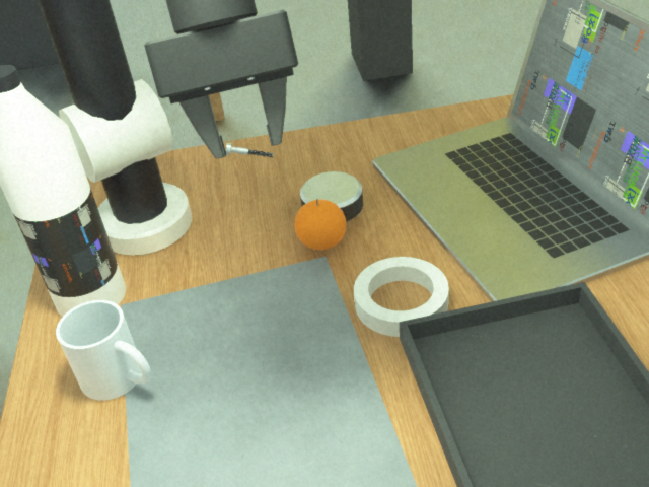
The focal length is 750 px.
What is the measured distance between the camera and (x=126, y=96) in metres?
0.898

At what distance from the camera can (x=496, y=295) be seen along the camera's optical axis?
0.864m

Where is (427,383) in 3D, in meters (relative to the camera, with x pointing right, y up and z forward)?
(0.104, -0.141, 0.756)

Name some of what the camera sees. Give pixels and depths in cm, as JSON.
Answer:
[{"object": "laptop", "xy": [546, 161], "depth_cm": 105.6}, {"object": "bottle", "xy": [54, 201], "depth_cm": 80.5}, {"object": "can", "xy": [335, 192], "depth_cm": 101.0}]

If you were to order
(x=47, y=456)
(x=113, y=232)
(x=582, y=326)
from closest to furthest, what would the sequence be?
(x=47, y=456) < (x=582, y=326) < (x=113, y=232)

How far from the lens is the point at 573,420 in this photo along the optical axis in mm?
735

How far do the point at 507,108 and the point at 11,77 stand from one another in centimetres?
75.9

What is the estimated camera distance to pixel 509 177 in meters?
1.036

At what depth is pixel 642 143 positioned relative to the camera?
924 mm

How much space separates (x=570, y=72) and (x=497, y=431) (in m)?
0.535

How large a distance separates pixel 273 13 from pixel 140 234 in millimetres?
497

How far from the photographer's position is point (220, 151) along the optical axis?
0.598m

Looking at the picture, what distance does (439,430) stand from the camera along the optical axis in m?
0.723

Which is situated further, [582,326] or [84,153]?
[84,153]

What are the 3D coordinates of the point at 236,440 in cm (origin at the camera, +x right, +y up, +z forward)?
(-8.8, -19.9, 75.5)

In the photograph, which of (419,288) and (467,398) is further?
(419,288)

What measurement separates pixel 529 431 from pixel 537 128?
1.707ft

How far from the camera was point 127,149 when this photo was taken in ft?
3.002
